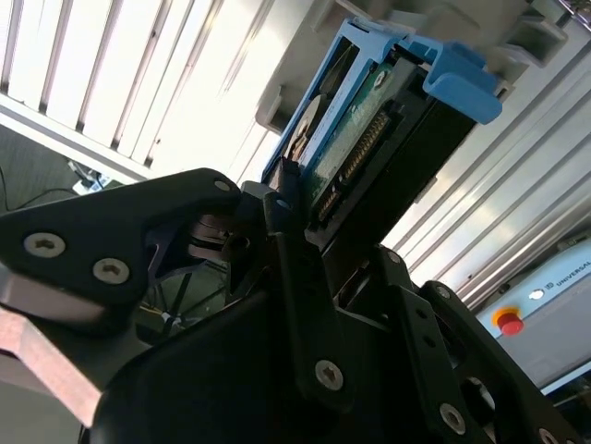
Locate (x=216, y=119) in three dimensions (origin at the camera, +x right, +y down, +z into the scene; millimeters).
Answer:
(-83, -108, 396)

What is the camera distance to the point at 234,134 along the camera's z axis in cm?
40.4

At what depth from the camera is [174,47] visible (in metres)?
0.36

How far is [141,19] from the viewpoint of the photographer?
1.133 ft

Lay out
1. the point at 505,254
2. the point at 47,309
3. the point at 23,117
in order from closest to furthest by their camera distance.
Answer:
the point at 47,309 < the point at 23,117 < the point at 505,254

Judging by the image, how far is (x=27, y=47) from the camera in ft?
1.18

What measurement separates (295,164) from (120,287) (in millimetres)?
117

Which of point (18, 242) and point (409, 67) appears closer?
point (18, 242)

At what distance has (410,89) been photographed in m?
0.11

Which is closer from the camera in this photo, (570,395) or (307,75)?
(307,75)

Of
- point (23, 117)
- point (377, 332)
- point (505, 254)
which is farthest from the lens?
point (505, 254)

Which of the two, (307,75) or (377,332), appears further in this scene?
(307,75)

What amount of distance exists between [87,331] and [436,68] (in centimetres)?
10.2

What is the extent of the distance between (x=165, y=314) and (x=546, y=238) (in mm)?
1113

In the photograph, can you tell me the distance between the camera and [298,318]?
0.241 feet

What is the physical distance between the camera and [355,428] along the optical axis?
66mm

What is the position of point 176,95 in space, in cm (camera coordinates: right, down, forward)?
(-12.3, -13.1, 38.3)

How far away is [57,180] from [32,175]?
0.297ft

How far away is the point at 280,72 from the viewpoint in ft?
1.19

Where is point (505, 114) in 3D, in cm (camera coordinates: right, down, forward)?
(22.4, -11.2, 38.4)

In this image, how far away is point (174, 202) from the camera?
0.10m

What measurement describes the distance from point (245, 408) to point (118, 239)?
42mm

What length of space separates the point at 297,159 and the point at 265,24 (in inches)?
9.02
